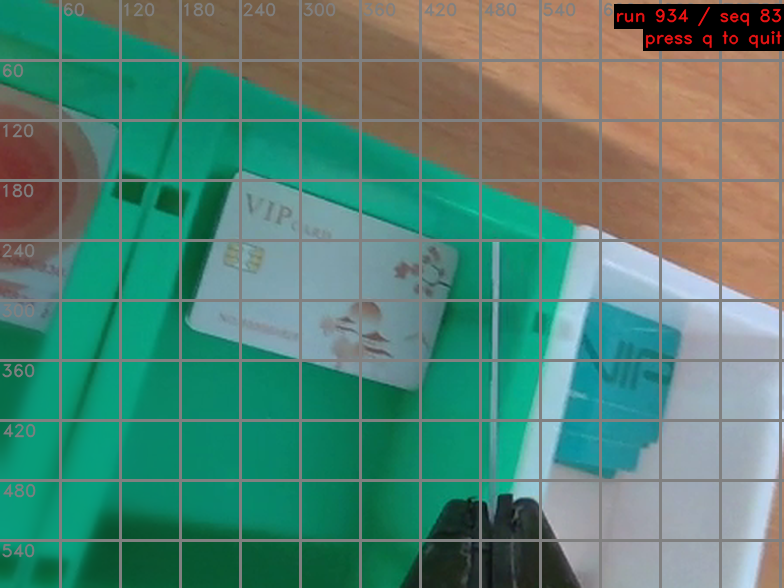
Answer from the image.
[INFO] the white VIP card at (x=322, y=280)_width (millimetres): 55
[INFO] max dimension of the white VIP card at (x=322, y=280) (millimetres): 86
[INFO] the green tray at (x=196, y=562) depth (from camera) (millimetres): 239
